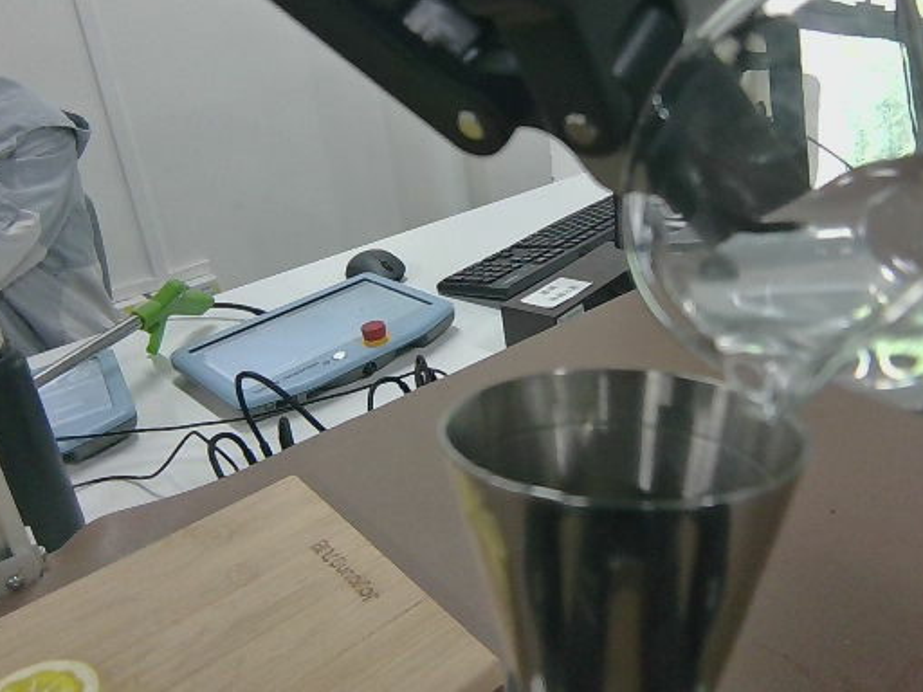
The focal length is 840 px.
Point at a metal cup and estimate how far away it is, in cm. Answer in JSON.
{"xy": [621, 521], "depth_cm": 8.9}
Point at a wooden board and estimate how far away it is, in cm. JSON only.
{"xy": [195, 600], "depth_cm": 47.7}
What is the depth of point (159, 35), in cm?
233.2
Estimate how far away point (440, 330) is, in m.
1.04
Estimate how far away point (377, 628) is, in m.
0.44
